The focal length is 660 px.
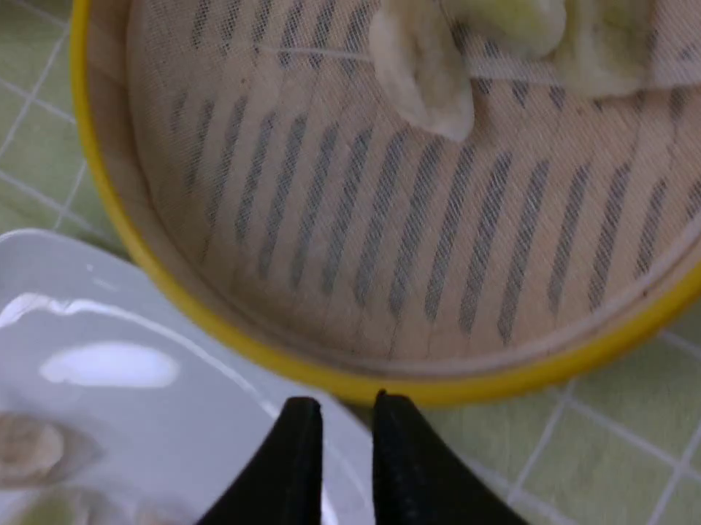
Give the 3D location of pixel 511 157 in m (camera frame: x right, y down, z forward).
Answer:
(0.061, -0.040, 0.257)

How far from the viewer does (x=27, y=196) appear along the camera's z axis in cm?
32.6

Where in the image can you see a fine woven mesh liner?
(426,240)

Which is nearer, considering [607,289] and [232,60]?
[607,289]

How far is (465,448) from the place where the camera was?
26.8 centimetres

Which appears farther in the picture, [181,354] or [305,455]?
[181,354]

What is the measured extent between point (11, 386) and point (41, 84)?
153mm

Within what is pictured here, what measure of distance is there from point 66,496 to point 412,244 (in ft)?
0.613

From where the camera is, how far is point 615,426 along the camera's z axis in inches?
10.24

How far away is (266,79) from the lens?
0.920 feet

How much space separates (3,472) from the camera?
0.281 meters

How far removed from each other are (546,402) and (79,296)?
208mm

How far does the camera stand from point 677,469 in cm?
25.4

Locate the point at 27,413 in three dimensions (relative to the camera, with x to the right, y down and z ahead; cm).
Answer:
(-14.8, 6.9, 29.9)

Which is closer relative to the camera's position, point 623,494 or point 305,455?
point 305,455

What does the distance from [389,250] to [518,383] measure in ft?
0.248

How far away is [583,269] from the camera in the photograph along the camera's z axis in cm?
24.0

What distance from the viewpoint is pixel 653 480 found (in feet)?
0.836
